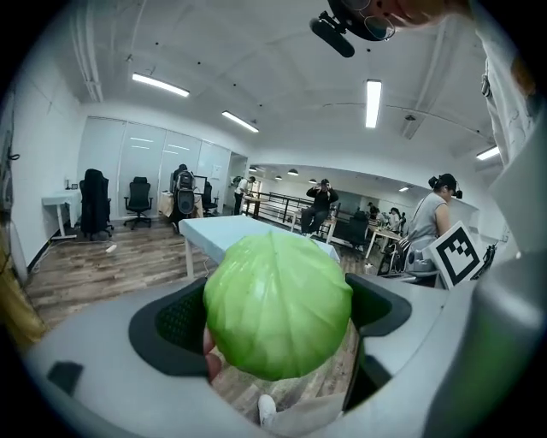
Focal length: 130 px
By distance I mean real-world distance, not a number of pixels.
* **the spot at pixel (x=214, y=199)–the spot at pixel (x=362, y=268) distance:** 4.5 m.
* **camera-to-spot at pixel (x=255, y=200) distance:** 4.3 m.
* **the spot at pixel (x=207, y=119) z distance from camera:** 3.1 m.
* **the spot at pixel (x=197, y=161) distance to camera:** 3.3 m.
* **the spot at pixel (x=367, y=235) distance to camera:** 3.0 m.
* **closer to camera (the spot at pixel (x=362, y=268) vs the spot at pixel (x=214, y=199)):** The spot at pixel (x=362, y=268).
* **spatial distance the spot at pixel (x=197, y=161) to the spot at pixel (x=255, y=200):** 2.2 m.
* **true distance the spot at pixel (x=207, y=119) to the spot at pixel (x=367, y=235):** 5.7 m.
